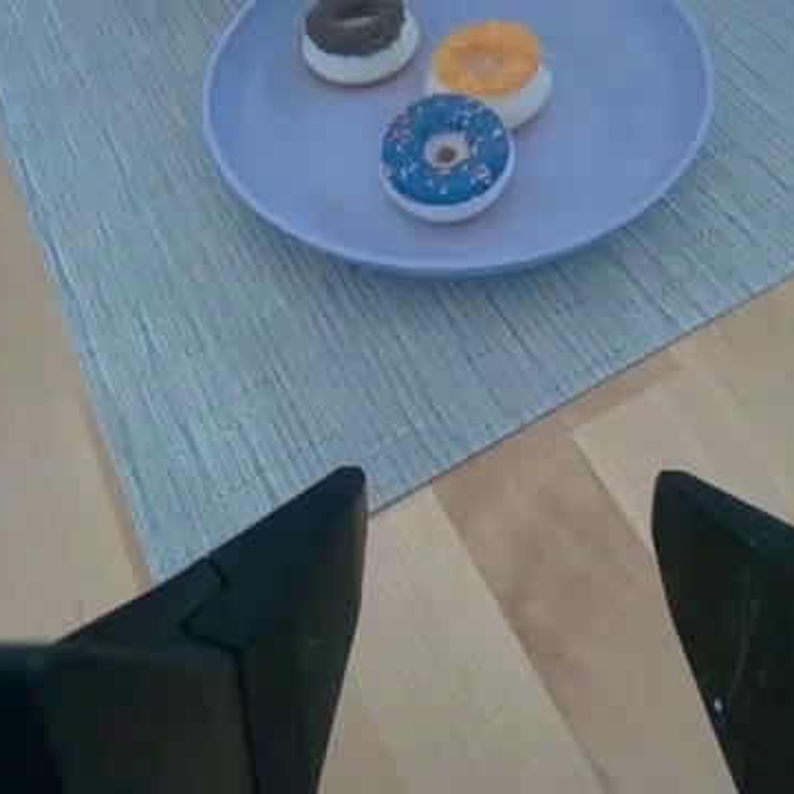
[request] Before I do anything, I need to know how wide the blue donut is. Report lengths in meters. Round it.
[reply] 0.05
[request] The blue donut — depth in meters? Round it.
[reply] 0.27
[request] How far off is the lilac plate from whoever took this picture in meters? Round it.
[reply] 0.29
